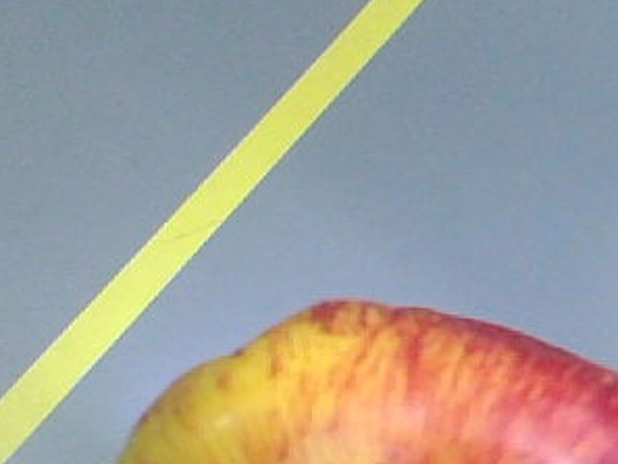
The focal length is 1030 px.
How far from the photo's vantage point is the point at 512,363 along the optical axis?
0.329 ft

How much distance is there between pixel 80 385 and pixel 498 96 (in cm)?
62.3

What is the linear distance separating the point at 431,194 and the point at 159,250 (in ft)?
1.101

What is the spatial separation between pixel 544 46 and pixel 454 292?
37.5 centimetres

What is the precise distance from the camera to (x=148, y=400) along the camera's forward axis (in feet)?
3.819

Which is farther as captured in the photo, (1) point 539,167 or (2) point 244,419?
(1) point 539,167

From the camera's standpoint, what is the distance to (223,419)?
98mm

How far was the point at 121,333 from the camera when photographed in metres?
1.206

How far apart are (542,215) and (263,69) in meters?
0.412

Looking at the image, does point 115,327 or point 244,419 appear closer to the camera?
point 244,419

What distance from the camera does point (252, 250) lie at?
124.2 centimetres

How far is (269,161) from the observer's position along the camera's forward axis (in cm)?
129.6

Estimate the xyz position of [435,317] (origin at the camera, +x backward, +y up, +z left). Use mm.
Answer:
(-107, -9, -13)

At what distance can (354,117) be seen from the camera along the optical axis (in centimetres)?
131.7

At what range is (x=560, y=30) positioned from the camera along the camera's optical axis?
1.349 metres

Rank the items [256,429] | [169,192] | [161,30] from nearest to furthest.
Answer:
[256,429]
[169,192]
[161,30]

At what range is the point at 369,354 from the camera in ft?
0.330

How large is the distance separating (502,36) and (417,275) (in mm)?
368

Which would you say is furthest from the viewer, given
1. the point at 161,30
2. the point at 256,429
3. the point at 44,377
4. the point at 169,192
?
the point at 161,30

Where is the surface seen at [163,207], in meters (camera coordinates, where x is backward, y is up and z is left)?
(-1.276, 0.030, 0.175)

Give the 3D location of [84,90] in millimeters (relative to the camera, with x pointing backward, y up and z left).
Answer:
(-1362, 180, 283)

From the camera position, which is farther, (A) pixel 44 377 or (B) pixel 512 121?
(B) pixel 512 121

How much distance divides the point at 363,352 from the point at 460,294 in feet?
3.623
